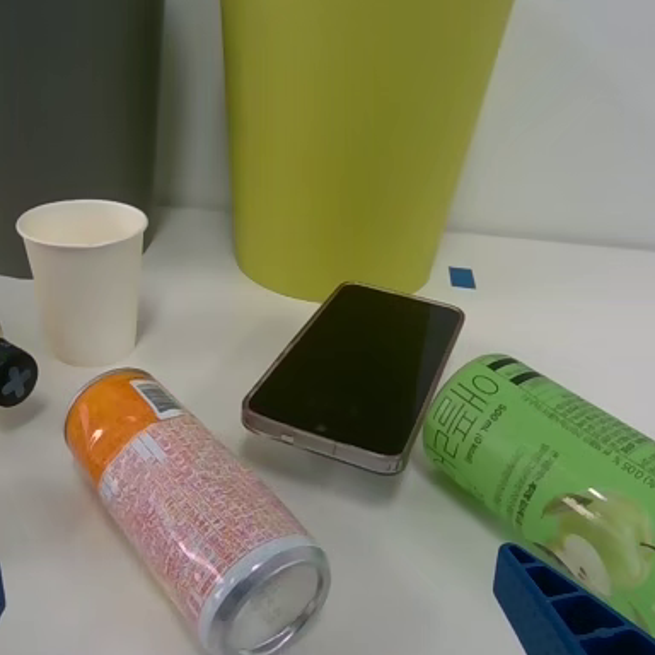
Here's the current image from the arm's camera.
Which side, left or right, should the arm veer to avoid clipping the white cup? Right.
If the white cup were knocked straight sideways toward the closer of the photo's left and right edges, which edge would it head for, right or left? Left.
